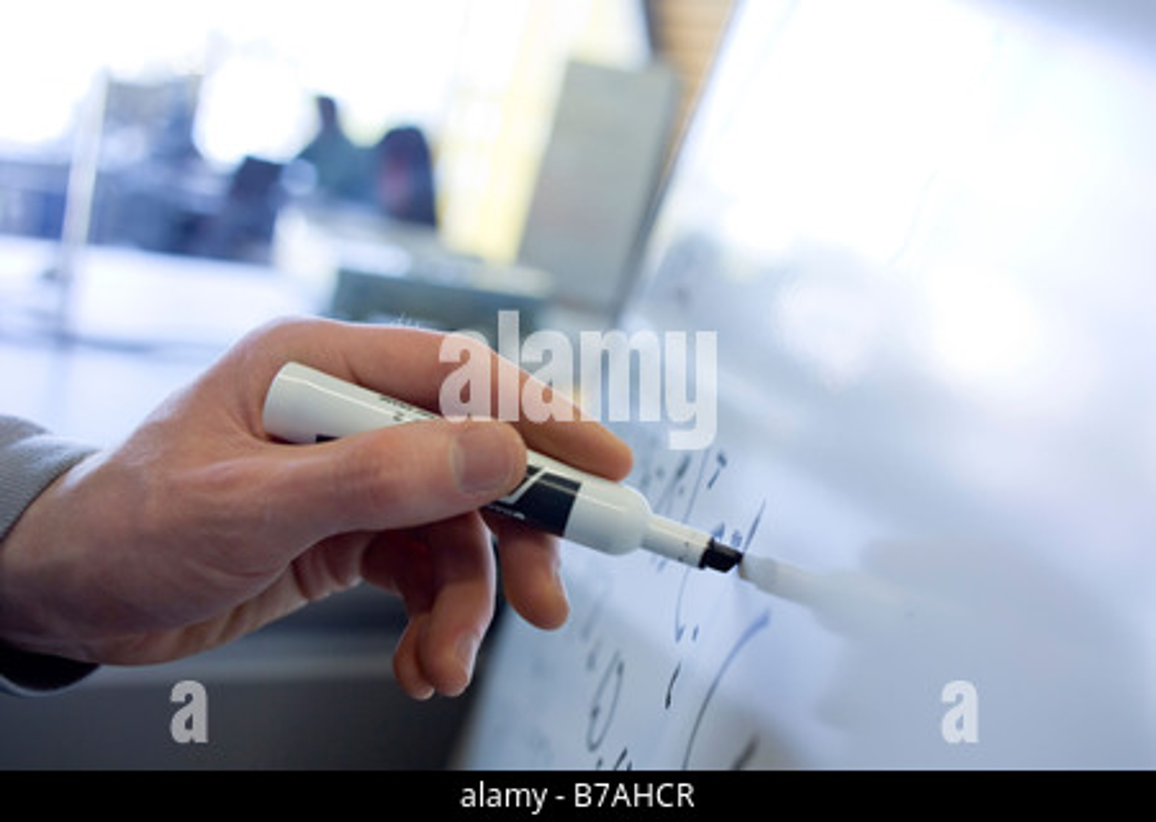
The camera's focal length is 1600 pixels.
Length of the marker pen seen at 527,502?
12 cm
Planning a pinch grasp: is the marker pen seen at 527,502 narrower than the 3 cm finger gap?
yep
